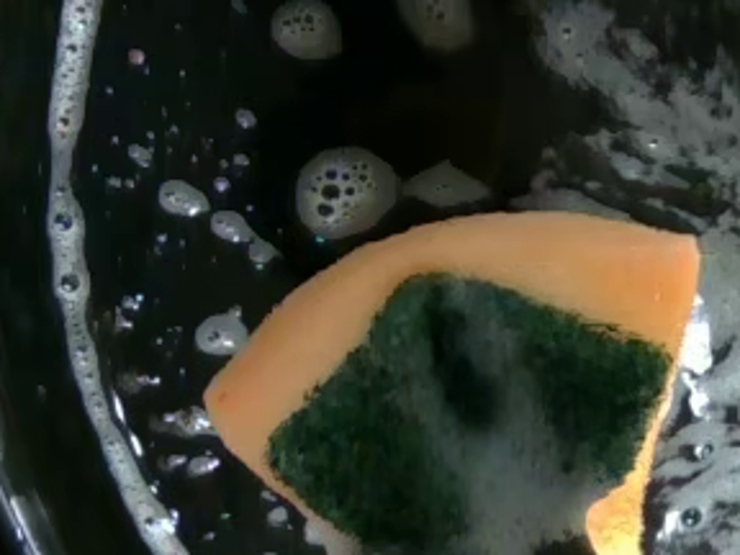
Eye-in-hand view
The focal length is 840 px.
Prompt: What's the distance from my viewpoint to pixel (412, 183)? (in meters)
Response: ~0.157 meters

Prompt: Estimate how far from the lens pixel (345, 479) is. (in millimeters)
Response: ~84 millimeters

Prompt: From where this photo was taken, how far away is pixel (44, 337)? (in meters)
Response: ~0.164 meters

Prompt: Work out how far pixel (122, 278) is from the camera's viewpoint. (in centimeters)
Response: ~16.4 centimeters

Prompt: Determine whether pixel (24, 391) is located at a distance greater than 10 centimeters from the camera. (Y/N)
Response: Y

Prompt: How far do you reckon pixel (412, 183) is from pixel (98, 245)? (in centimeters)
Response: ~5.9 centimeters

